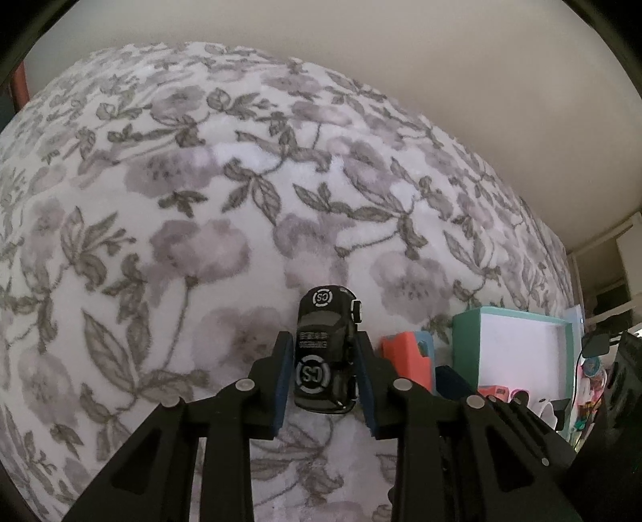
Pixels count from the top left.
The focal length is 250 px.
Is it the case that pixel (263, 349) is closer to the camera than pixel (413, 226)?
Options: Yes | No
Yes
Estimate the camera's range to pixel (156, 192).
Options: 5.6 inches | 8.4 inches
5.6 inches
How far does pixel (466, 143) lie from the point of view of this shot?
Options: 8.0 inches | 13.3 inches | 22.2 inches
13.3 inches
Let me check the distance from pixel (263, 349) to pixel (236, 415).
Options: 2.8 inches | 11.3 inches | 5.6 inches
2.8 inches
depth from camera for pixel (492, 347)
Options: 2.0 inches | 3.8 inches | 7.3 inches | 13.8 inches
7.3 inches
Say how much deeper pixel (351, 115) sits than pixel (236, 415).
Options: 6.8 inches | 9.5 inches
6.8 inches
What's the spatial distance between pixel (466, 143) and pixel (351, 115)?
Options: 20.1 inches | 40.3 inches | 10.1 inches
10.1 inches
Any idea how far pixel (413, 226) is from pixel (492, 347)?
Options: 5.5 inches | 7.7 inches
5.5 inches
